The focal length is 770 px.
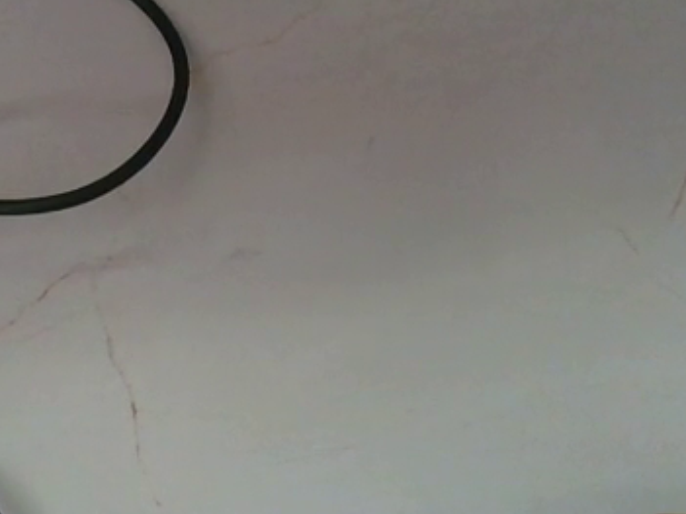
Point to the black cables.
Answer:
[16,202]

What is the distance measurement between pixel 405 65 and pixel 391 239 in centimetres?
3.6

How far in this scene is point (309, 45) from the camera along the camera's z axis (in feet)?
0.531

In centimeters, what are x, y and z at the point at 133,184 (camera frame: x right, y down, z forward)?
(-4.7, -1.6, 16.9)

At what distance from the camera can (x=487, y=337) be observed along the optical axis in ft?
0.539

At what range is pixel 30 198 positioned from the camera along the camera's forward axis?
0.562 ft

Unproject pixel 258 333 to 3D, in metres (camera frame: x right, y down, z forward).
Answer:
(-0.019, 0.017, 0.169)

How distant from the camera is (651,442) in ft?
0.535

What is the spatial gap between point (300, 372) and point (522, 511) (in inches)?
2.19

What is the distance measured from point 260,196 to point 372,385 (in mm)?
48

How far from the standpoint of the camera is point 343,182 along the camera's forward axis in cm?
16.4

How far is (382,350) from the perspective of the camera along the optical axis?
0.167 metres

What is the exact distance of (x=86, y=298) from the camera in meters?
0.172

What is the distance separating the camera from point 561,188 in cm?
16.0
